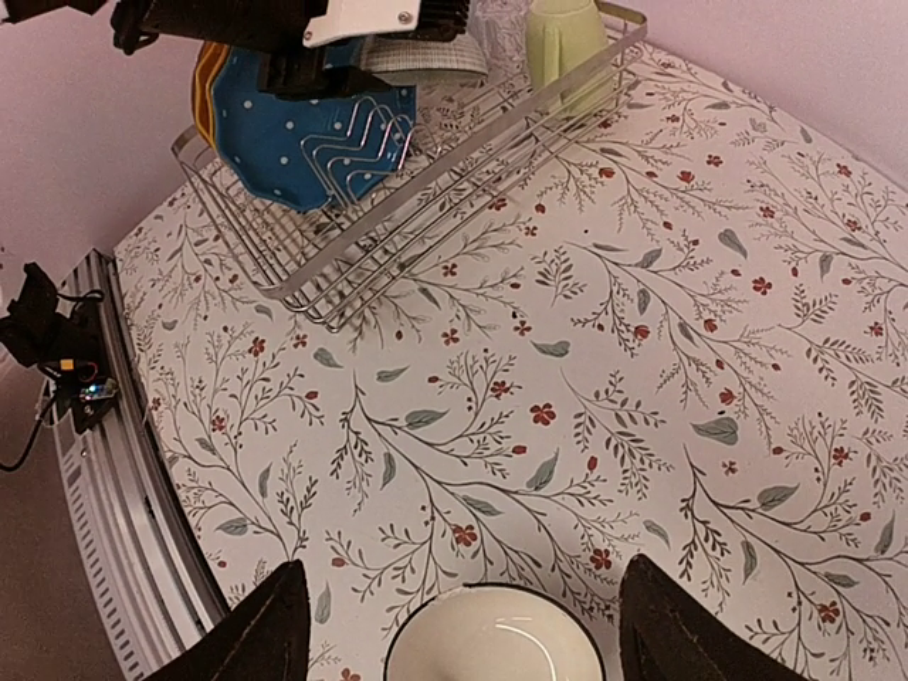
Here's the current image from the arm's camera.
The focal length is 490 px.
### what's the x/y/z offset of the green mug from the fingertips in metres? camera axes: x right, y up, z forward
(0.090, 0.310, 0.247)

